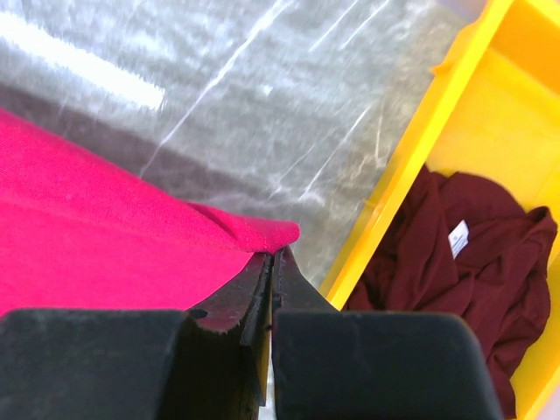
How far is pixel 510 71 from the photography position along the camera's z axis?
1.018 ft

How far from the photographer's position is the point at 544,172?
1.111ft

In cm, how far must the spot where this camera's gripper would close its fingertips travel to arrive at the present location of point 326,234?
17.5

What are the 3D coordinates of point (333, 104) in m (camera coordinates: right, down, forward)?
(0.040, -0.089, 0.294)

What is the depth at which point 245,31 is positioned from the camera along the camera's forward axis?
271mm

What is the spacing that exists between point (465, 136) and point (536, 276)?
0.156 metres

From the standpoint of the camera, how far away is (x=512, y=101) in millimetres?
317

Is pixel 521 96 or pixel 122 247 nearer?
pixel 122 247

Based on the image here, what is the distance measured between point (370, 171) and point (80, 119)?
244mm

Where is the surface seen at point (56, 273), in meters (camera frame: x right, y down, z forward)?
(-0.176, 0.050, 0.259)

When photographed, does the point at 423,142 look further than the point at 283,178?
No

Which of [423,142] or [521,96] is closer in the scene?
[423,142]

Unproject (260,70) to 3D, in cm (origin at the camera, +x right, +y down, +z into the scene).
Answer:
(-2.2, -11.2, 27.9)

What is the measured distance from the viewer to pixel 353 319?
33 mm

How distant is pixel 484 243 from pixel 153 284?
29.1cm

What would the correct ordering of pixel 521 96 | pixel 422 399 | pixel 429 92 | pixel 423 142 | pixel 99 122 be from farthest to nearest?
pixel 521 96, pixel 429 92, pixel 99 122, pixel 423 142, pixel 422 399

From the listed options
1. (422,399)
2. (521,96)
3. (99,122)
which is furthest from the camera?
(521,96)

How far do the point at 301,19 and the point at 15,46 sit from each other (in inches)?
8.44

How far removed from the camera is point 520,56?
296 millimetres

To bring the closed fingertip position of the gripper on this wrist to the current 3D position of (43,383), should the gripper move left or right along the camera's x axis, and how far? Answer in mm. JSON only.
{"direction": "left", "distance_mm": 16}

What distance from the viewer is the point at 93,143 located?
0.271m

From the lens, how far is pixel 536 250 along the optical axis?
12.91 inches

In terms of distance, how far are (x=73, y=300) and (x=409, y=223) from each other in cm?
27.8

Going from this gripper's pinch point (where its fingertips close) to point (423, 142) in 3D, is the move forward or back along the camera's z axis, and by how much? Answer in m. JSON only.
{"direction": "forward", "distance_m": 0.097}

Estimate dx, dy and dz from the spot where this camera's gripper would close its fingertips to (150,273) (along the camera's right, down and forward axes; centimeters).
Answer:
(-10.0, 3.1, 11.3)

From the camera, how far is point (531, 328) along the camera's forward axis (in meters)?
0.334

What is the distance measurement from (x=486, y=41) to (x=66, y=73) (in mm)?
308
